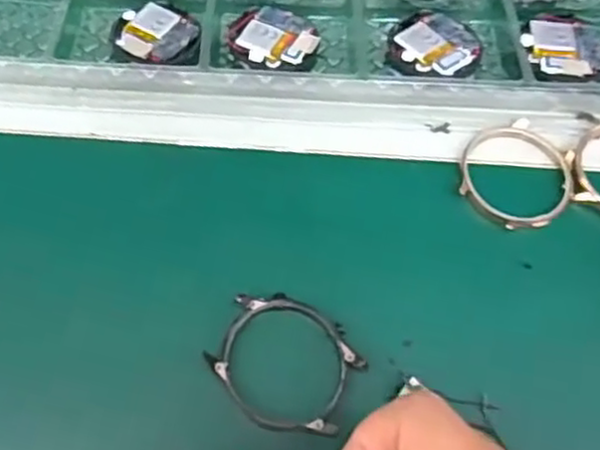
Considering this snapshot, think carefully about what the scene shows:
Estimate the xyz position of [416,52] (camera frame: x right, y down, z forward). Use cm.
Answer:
(5.3, -8.1, 31.8)

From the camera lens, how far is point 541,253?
0.293m

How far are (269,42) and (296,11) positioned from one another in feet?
0.098

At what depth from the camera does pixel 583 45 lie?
0.328 meters

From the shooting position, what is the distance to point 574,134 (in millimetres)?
313

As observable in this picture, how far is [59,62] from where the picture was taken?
1.005 feet

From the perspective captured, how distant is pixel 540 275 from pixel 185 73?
0.174 meters

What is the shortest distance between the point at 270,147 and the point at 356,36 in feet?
0.241

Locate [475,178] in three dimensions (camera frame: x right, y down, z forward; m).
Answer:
(0.073, -0.021, 0.302)

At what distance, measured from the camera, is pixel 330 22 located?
0.336 m

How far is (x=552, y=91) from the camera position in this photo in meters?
0.323

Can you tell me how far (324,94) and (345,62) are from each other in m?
0.023

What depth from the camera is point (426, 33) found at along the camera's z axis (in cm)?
32.6

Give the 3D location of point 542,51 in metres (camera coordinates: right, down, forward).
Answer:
(0.112, -0.082, 0.326)

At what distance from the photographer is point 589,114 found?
321 mm

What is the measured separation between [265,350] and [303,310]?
2.2cm

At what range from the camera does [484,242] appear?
0.292 meters
